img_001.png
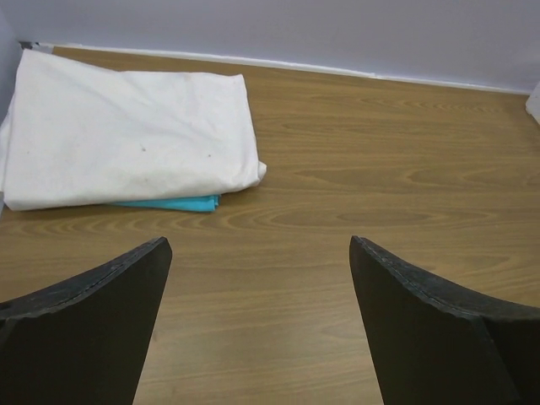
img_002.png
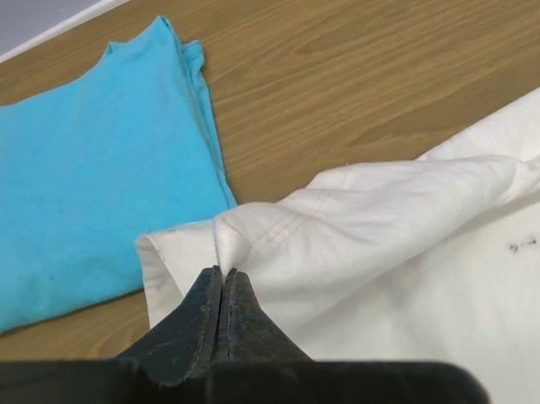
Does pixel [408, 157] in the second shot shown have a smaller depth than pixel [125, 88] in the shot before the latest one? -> Yep.
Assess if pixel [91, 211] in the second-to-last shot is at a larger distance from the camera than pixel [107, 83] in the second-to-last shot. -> Nope.
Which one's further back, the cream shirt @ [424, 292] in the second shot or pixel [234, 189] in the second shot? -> pixel [234, 189] in the second shot
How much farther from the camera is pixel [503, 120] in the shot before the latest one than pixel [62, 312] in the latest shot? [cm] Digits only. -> 36.0
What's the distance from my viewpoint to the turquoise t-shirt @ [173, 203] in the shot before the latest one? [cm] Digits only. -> 40.3
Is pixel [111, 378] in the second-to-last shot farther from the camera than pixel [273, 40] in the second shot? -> Nope.
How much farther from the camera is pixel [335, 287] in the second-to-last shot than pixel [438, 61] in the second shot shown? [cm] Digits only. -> 7.7
